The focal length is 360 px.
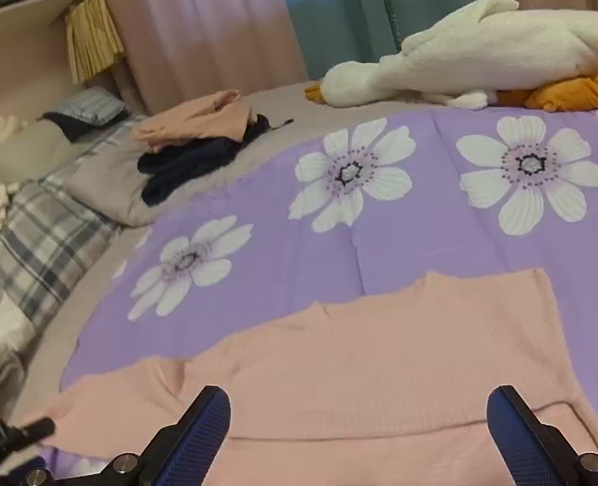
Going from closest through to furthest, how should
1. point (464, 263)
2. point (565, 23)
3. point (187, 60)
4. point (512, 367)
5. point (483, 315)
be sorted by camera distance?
point (512, 367), point (483, 315), point (464, 263), point (565, 23), point (187, 60)

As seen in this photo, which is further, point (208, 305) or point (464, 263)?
point (208, 305)

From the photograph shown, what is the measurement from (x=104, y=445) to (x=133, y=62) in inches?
64.11

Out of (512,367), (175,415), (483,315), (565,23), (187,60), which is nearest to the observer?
(512,367)

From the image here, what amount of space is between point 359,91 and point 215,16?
898mm

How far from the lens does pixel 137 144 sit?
3.290 ft

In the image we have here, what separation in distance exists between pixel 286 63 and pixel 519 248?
1.287 metres

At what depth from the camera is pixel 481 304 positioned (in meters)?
0.305

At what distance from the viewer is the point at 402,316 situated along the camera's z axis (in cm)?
33.4

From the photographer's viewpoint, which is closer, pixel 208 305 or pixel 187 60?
pixel 208 305

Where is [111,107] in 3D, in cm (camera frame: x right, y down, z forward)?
(-81.3, -59.2, 129.4)

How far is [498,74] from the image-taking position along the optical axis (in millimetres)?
534

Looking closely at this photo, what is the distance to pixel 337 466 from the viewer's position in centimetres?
23.2

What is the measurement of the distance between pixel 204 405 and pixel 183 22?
1.656 m

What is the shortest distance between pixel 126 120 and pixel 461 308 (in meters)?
1.435

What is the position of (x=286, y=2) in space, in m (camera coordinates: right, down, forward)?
(-0.094, -0.965, 1.194)

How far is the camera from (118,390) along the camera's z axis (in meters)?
0.401

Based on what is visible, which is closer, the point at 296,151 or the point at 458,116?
the point at 458,116

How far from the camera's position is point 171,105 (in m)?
1.535

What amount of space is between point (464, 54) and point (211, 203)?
58.7cm

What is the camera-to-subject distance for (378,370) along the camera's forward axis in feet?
0.962

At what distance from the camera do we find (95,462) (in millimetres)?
320

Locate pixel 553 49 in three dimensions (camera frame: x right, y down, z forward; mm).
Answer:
(417, -365, 442)
